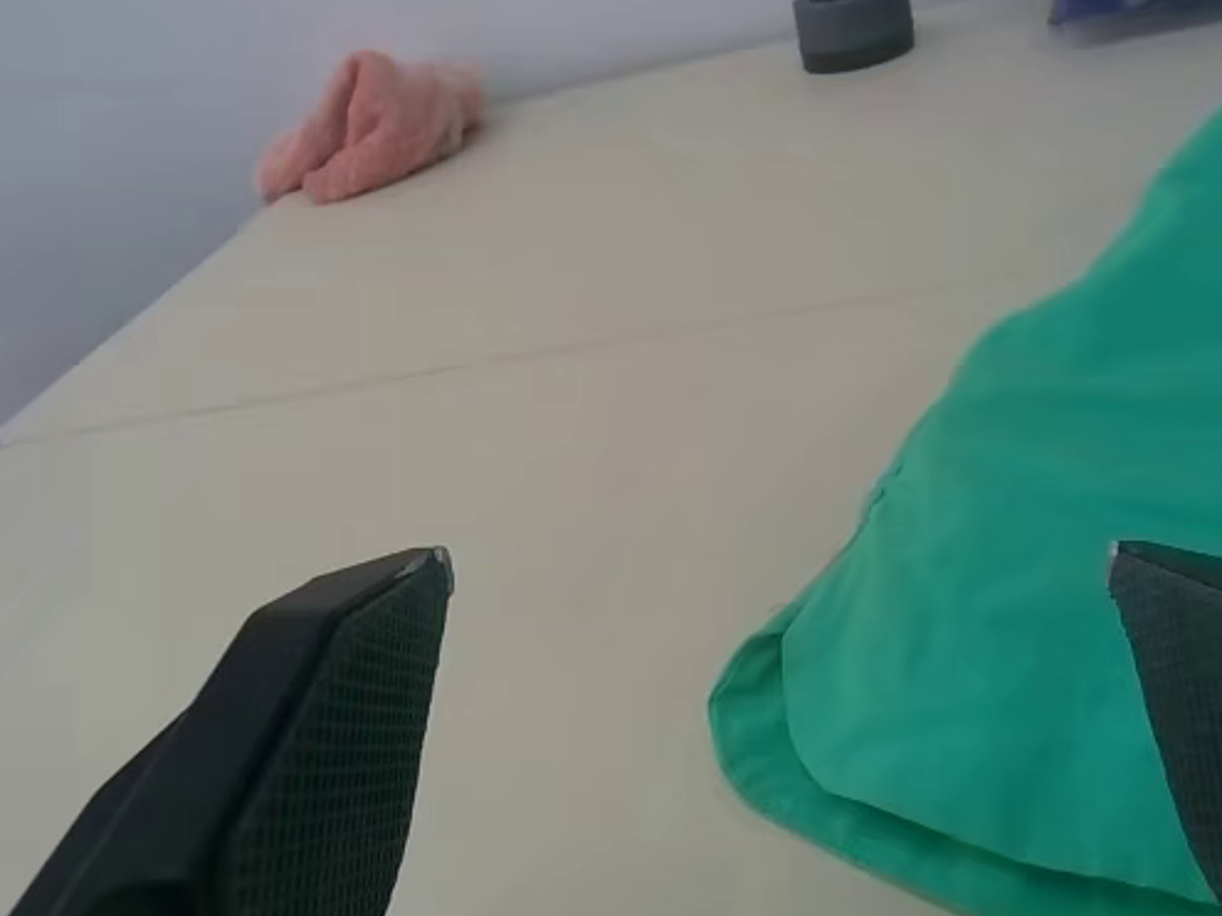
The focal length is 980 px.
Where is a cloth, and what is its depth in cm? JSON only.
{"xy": [391, 119], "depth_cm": 55.3}
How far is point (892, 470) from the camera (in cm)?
21.2
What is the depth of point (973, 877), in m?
0.14
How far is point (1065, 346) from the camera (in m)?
0.21
